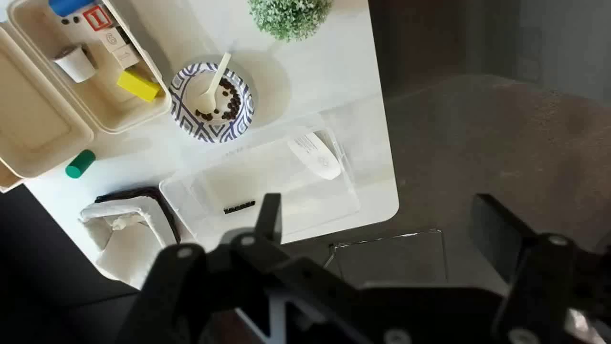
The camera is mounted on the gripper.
Q: Tell me the distance between the pale spoon at (215, 81) and the k-cup at (77, 64).
1. 219 mm 2. 67 mm 3. 121 mm 4. 396 mm
A: 1
Q: What's the camera's distance to the k-cup at (77, 64)?
1. 172 mm 2. 313 mm 3. 569 mm
A: 3
Q: Depth of the pale spoon at (215, 81) from the viewer?
1. 2563 mm 2. 1251 mm 3. 610 mm
A: 3
Q: Tell me how far into the scene the smooth yellow block at (139, 86) sits, measured from the camera.
1. 1279 mm 2. 605 mm
A: 2
Q: Camera distance of the patterned bowl at (210, 132)?
1. 1290 mm 2. 669 mm
A: 2
Q: camera to the clamshell at (115, 107) distance pls
1. 653 mm 2. 418 mm
A: 1
Q: Which one is deeper in the image, the point at (503, 226) or the point at (556, 216)?
1. the point at (556, 216) 2. the point at (503, 226)
A: 1
